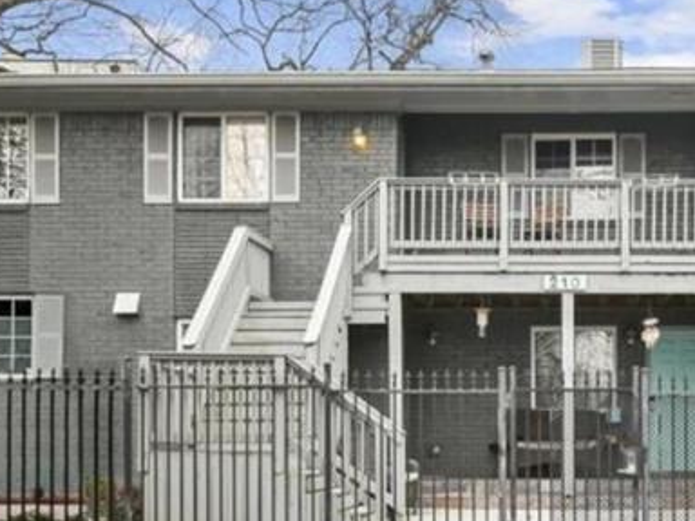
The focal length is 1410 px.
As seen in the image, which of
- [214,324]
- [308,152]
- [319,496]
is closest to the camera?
[319,496]

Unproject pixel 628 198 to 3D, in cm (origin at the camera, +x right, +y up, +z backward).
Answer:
(350, 79, -1738)

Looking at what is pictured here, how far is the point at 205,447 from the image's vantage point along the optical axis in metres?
12.4

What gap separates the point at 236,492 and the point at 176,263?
7.65m

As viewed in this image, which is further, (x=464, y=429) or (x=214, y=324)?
(x=464, y=429)

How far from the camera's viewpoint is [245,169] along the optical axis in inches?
774

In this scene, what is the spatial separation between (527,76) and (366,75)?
2084 millimetres

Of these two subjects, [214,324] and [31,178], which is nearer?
[214,324]

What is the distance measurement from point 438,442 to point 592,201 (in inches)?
163

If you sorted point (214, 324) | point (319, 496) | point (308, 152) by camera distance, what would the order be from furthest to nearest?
1. point (308, 152)
2. point (214, 324)
3. point (319, 496)

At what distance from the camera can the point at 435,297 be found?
63.1 feet

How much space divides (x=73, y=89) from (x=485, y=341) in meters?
6.48

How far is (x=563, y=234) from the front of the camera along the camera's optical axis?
721 inches

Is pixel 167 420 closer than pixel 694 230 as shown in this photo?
Yes

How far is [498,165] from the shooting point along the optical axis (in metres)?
20.1

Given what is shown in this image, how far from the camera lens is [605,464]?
59.4 feet

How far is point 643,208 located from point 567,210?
101 centimetres

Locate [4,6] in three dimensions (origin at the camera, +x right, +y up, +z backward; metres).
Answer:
(-7.54, 5.64, -33.18)

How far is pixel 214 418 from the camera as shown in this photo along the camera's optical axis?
12.4 m

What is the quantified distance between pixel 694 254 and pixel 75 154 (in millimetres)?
8476

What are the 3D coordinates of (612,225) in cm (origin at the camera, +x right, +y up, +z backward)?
(350, 48, -1847)

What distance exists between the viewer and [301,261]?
19342mm

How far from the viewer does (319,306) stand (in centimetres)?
1597
